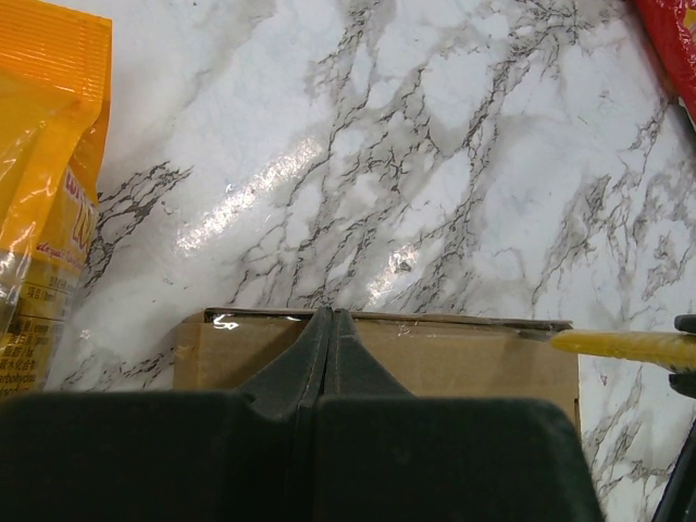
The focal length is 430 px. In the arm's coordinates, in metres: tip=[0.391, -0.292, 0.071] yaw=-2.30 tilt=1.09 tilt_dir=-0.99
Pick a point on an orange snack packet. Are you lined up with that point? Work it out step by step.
Orange snack packet: pixel (45, 163)
Where the gripper would land if lowered straight down: (285, 323)
Offset right in the image ≈ -0.085 m
Offset up in the image ≈ 0.037 m
Image right, in the arm's axes = (cos(yaw), sin(yaw)) = (cos(-2.30), sin(-2.30)) = (-0.666, -0.746)
Image up, in the arm's axes = (-sin(yaw), cos(yaw)) = (0.746, -0.666)
Move = offset right × image right + offset up × image up = -0.085 × (-0.666, -0.746) + 0.037 × (0.746, -0.666) = (0.084, 0.039) m
Target = tip + move = (0.391, -0.292) + (0.084, 0.039) = (0.475, -0.253) m
Distance to move = √(0.084² + 0.039²) = 0.093 m
Lined up (within 0.02 m)? 0.093 ≥ 0.02, so no
